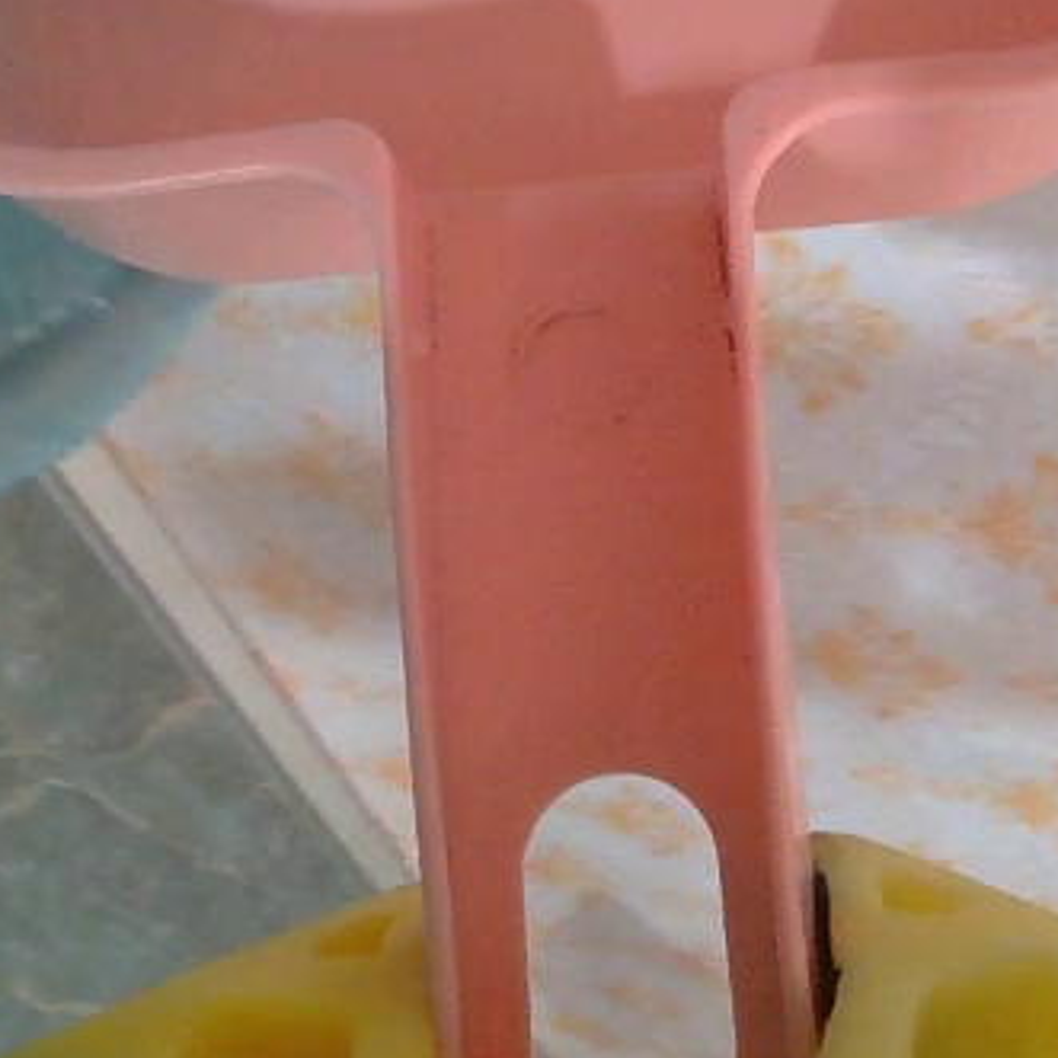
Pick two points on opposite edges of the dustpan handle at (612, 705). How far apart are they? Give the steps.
Real size ≈ 2.4 cm
Edge pixels: (414, 719), (787, 693)
Apparent size = √((787 - 414)² + (719 - 693)²) = 374 px
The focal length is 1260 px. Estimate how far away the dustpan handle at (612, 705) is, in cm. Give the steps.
Distance = focal length × real size / apparent size = 1260 × 2.4 / 374 = 8.1 cm
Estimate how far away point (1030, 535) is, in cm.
35.3
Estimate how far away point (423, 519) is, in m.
0.09
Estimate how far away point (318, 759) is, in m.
0.61
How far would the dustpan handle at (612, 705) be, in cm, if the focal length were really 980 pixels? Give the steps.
Distance = focal length × real size / apparent size = 980 × 2.4 / 374 = 6.3 cm
